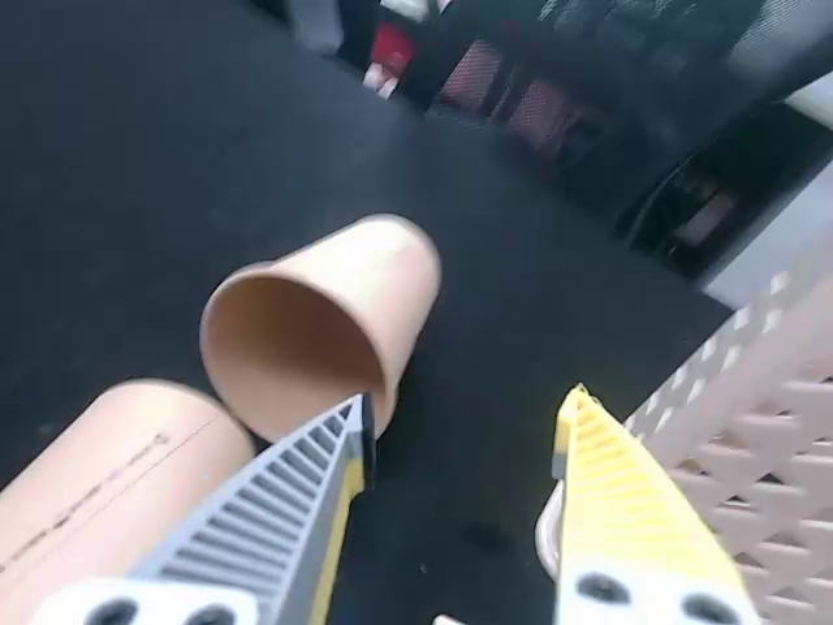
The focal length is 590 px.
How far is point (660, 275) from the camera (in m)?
0.419
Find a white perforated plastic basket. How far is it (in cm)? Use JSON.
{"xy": [738, 423], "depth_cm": 17.2}
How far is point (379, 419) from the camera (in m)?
0.198
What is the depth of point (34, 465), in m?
0.142
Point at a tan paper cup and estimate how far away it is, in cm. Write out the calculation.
Pixel: (314, 328)
Edges: (217, 390), (433, 301)
Apparent size = √((433 - 217)² + (390 - 301)²) = 234 px
Physical size ≈ 9.3 cm
Depth = focal length × physical size / apparent size = 590 × 9.3 / 234 = 23.4 cm
